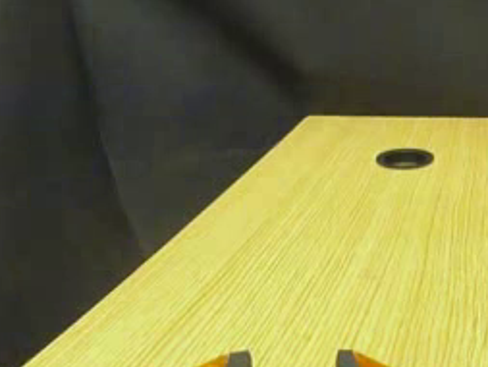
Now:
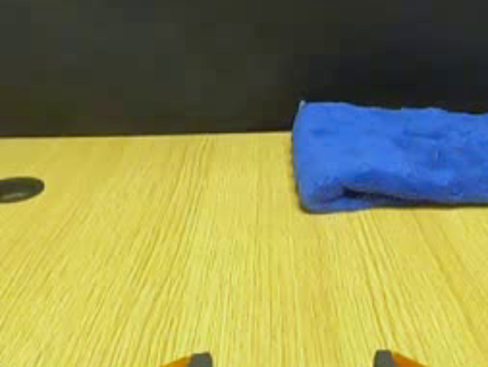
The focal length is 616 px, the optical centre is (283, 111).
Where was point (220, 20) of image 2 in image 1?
out of view
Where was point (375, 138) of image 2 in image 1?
out of view
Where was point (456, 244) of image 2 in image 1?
out of view
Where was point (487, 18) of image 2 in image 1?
out of view
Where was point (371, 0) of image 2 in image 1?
out of view
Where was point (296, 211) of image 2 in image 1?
out of view
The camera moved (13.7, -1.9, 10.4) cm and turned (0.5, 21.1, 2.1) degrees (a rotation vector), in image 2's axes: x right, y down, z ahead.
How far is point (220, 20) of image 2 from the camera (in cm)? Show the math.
In image 1: out of view, so can't triangulate
Depth ≈ 57.8 cm
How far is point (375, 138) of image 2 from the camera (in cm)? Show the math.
In image 1: out of view, so can't triangulate
Depth ≈ 50.7 cm
